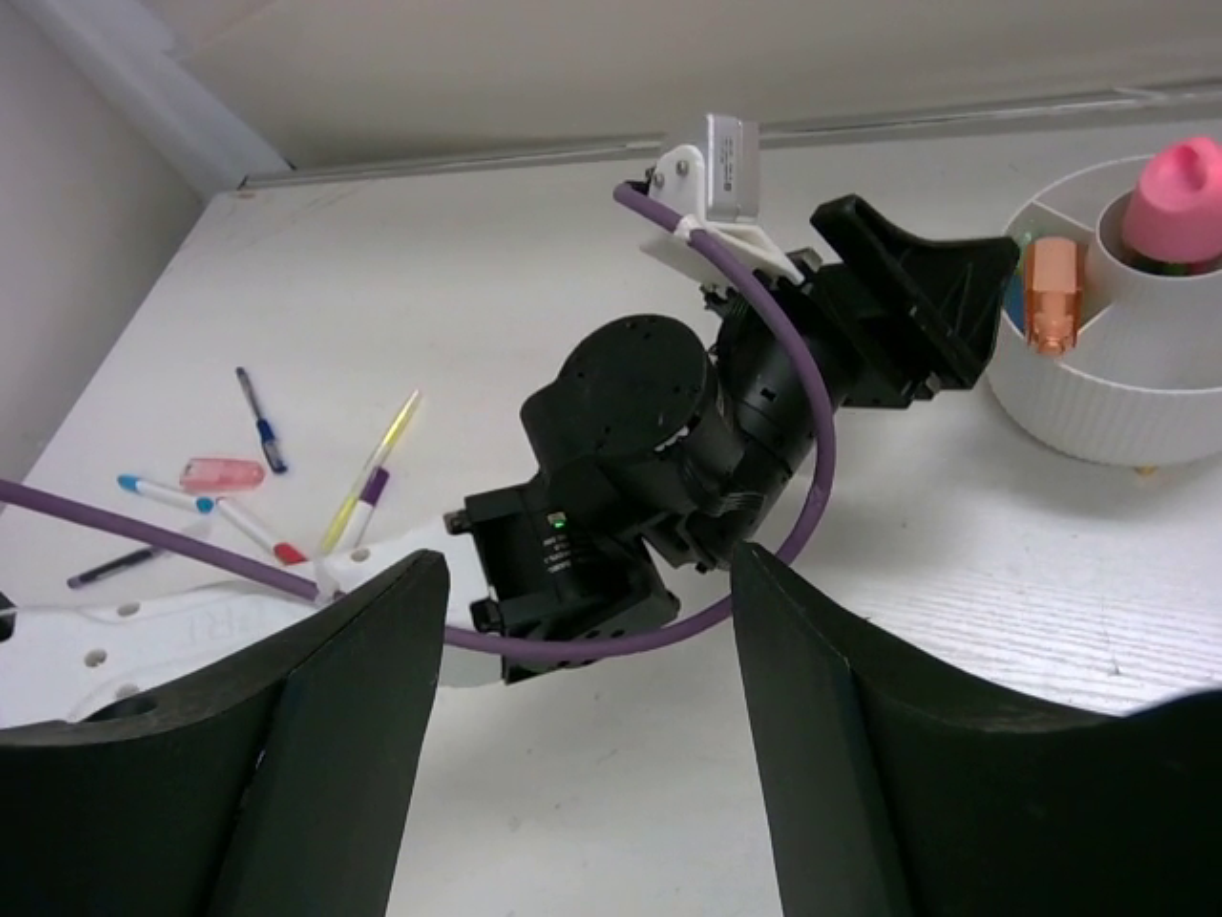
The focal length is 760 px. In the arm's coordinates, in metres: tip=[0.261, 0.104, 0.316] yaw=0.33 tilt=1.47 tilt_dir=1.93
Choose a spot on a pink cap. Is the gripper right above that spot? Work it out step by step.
Pink cap: pixel (1173, 218)
Spot straight below the gripper: (794, 809)
Error right in the picture ≈ 0.206 m
Error up in the picture ≈ 0.190 m
Picture right, in the arm's axes = (cos(yaw), sin(yaw)) = (cos(0.33), sin(0.33)) = (0.946, 0.324)
Picture up, in the arm's axes = (-sin(yaw), cos(yaw)) = (-0.324, 0.946)
Move = error right × picture right + error up × picture up = 0.206 × (0.946, 0.324) + 0.190 × (-0.324, 0.946) = (0.133, 0.246) m
Target = tip + move = (0.261, 0.104) + (0.133, 0.246) = (0.394, 0.350) m
Length of the move = √(0.133² + 0.246²) = 0.280 m
Lined up (within 0.02 m)? 0.280 ≥ 0.02, so no
